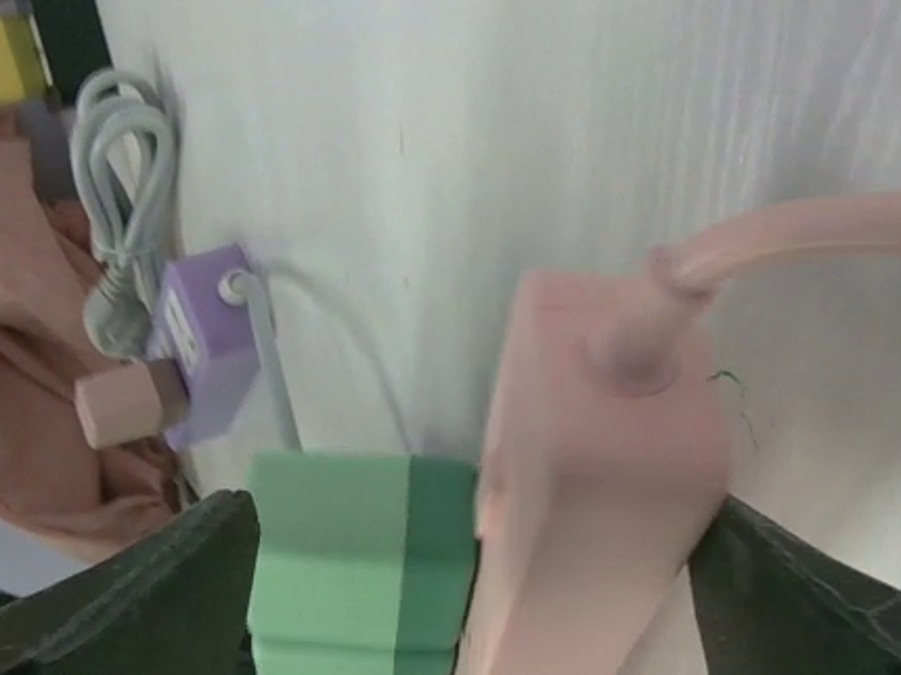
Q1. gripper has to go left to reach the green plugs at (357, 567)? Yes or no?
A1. Yes

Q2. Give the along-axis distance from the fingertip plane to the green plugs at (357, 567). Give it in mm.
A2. Approx. 6 mm

